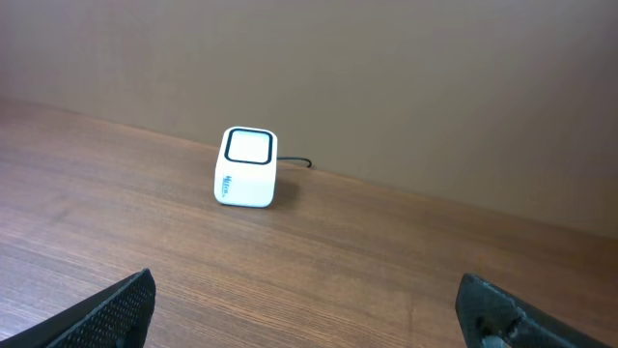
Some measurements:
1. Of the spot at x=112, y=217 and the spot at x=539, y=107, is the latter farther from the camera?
yes
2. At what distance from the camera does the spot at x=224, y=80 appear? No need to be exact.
roughly 62 cm
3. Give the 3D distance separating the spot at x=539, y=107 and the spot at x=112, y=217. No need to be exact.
roughly 67 cm
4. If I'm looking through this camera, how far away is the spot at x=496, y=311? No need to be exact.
roughly 8 cm
